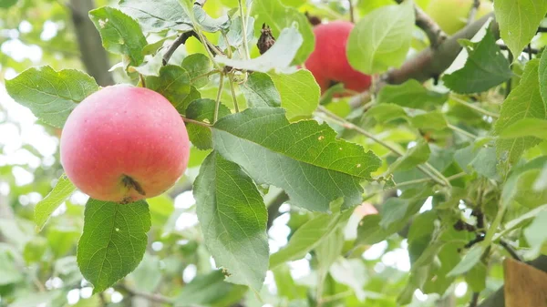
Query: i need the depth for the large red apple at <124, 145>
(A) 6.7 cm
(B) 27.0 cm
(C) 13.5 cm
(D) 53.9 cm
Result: D
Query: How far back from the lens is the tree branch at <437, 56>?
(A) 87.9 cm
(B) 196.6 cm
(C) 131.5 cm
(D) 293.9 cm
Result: A
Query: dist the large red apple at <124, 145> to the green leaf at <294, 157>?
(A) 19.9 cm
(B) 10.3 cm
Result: B
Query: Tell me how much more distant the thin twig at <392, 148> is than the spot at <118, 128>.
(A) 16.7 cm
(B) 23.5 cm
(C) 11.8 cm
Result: B
